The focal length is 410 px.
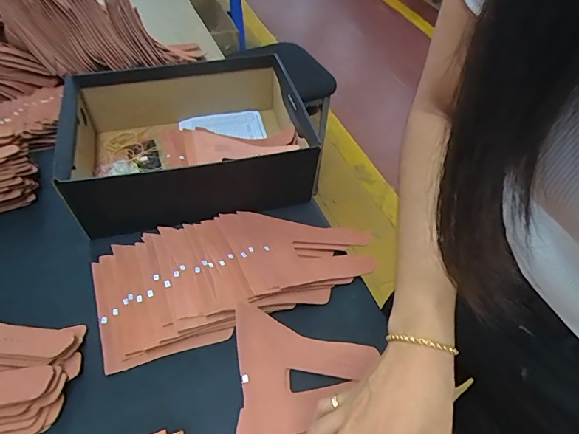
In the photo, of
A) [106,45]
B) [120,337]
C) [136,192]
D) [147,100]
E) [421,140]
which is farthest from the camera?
[106,45]

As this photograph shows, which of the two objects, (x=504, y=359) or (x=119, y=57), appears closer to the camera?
(x=504, y=359)

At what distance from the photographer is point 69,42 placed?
780mm

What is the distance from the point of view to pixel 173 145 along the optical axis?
66.1 centimetres

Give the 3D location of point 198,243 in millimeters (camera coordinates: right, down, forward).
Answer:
(-121, 35, 548)

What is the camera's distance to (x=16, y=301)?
537mm

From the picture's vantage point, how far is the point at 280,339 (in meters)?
0.486

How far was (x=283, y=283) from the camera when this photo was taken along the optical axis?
0.503 meters

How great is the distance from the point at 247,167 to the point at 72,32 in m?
0.534

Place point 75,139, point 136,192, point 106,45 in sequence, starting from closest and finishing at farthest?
point 136,192, point 75,139, point 106,45

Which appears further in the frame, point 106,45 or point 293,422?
point 106,45

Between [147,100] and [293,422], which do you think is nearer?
[293,422]

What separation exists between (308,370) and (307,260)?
14.3 cm

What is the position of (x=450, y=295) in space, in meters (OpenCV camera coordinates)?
(0.125, 0.061, 0.320)

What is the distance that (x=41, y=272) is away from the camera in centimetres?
55.8

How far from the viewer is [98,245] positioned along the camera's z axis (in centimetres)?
56.9

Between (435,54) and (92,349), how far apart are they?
1.530ft

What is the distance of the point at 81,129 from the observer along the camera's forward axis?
2.066 ft

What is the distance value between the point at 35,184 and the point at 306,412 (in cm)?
49.1

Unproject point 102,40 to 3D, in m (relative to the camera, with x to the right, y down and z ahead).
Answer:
(-0.364, -0.344, 0.801)

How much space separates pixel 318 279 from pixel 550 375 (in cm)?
26.5

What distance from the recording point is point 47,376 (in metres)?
0.418

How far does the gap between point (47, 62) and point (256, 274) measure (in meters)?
0.607
